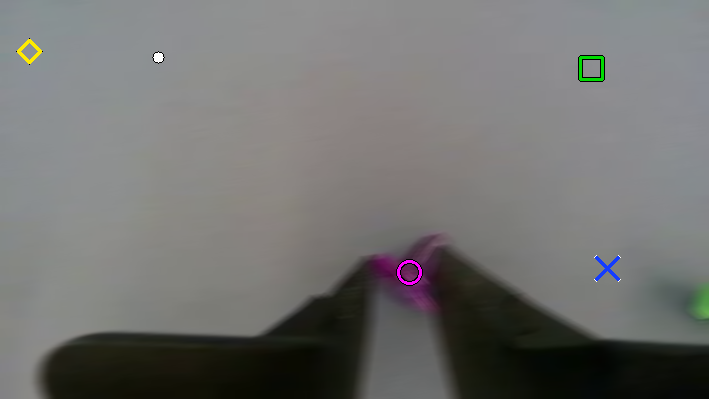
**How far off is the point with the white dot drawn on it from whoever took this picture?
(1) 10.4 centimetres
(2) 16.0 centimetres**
(1)

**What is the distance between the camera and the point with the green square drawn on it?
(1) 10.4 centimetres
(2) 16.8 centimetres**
(1)

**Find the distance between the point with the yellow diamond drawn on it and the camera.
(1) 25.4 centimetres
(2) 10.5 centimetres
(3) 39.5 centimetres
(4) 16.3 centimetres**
(2)

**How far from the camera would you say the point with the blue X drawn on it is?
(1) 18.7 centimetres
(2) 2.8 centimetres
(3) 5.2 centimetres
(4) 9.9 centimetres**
(4)

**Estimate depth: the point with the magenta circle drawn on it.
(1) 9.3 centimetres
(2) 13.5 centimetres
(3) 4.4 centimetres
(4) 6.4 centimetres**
(1)

